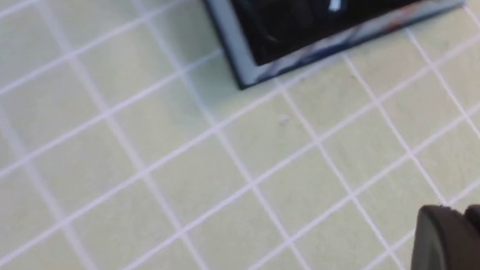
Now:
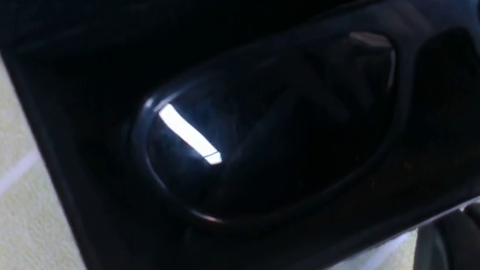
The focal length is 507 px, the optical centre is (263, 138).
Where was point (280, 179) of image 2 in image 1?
out of view
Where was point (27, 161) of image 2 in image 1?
out of view
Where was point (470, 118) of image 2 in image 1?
out of view
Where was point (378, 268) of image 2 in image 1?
[321, 72]
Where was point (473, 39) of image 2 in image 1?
out of view
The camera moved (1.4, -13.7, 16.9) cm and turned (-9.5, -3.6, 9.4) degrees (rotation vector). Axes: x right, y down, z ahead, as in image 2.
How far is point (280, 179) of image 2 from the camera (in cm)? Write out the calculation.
Match in image 1: out of view, so can't triangulate
Depth by eye ≈ 9.9 cm
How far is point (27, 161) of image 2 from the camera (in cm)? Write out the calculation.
Match in image 1: out of view, so can't triangulate
Depth by eye ≈ 13.2 cm
